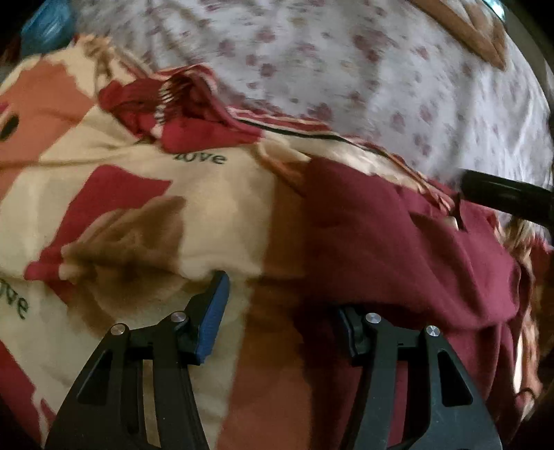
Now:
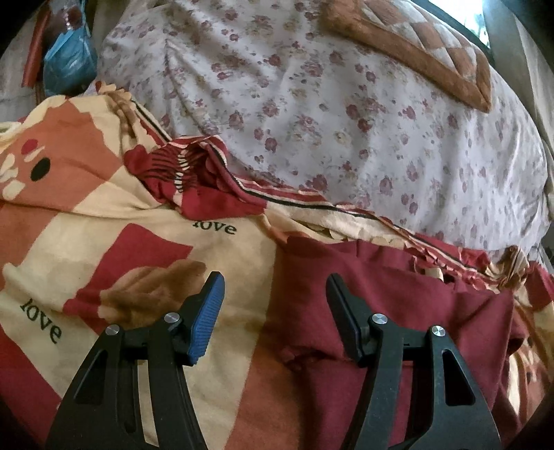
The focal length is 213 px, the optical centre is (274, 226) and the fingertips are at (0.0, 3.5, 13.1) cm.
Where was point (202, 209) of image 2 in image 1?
[186, 140]
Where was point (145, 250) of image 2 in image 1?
[117, 192]
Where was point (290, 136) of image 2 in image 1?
[288, 62]
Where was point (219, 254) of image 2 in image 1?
[204, 186]
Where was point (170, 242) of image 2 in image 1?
[146, 179]
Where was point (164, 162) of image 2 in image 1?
[142, 93]
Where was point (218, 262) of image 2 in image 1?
[202, 195]
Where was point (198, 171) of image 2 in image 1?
[182, 103]
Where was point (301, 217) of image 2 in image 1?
[302, 147]
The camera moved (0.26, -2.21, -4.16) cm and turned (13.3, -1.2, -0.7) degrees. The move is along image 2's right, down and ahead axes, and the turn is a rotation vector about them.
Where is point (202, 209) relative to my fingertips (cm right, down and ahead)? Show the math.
In image 1: (186, 140)
Lens distortion: too large to triangulate
Depth ~ 26.7 cm
Right of the camera ~ -9.4 cm
Down from the camera ~ -2.3 cm
Offset = (right, down, depth) - fingertips = (-9.4, -2.3, 26.7) - (0.0, 3.5, 13.1) = (-9.4, -5.8, 13.6) cm
Between the fingers? no
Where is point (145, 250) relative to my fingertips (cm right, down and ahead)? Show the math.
In image 1: (117, 192)
Lens distortion: too large to triangulate
Depth ~ 19.4 cm
Right of the camera ~ -13.5 cm
Down from the camera ~ 2.5 cm
Offset = (right, down, depth) - fingertips = (-13.5, 2.5, 19.4) - (0.0, 3.5, 13.1) = (-13.5, -1.0, 6.3) cm
Between the fingers? no
